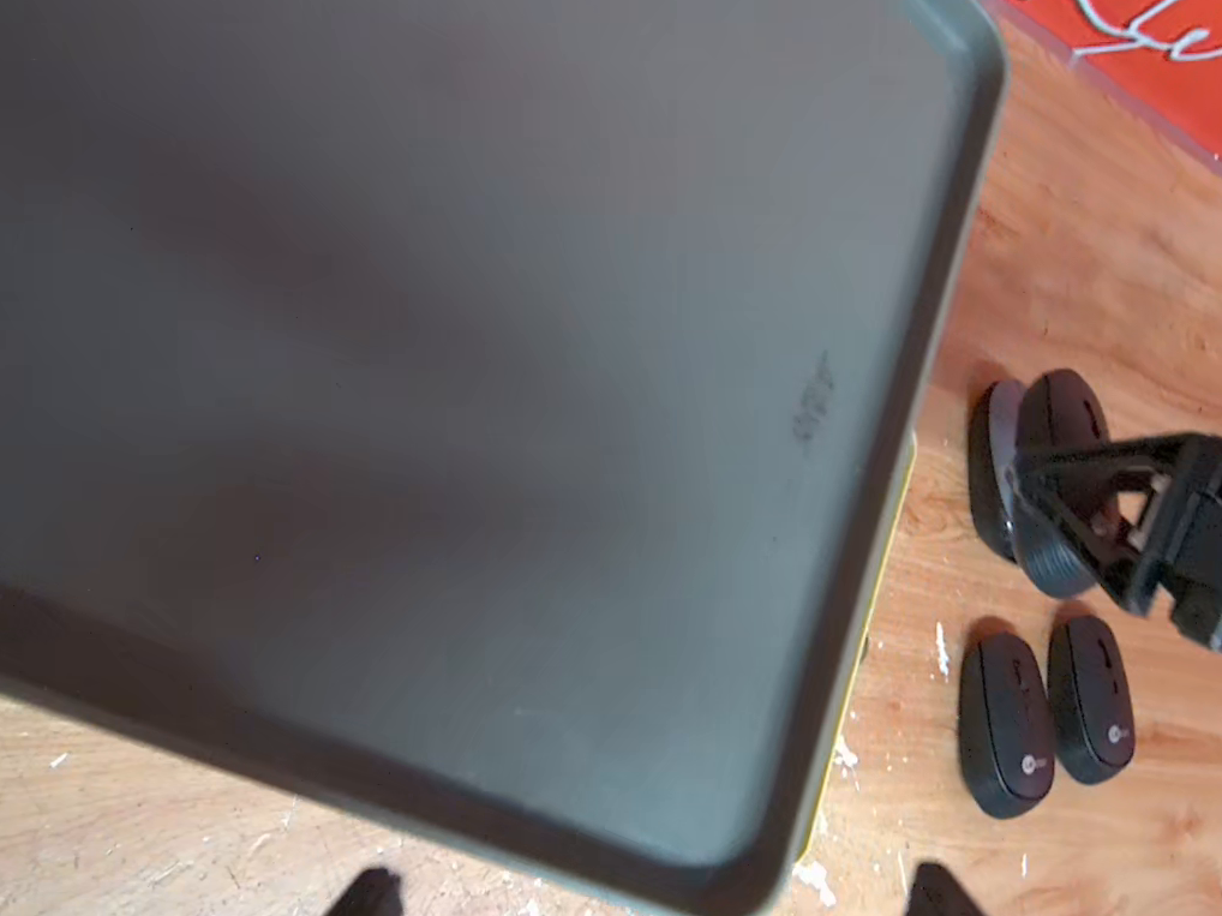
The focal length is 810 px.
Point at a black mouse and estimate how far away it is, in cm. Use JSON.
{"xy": [1002, 696], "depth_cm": 46.8}
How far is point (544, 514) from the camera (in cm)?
13.4
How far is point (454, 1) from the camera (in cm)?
13.4
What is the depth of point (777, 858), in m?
0.14
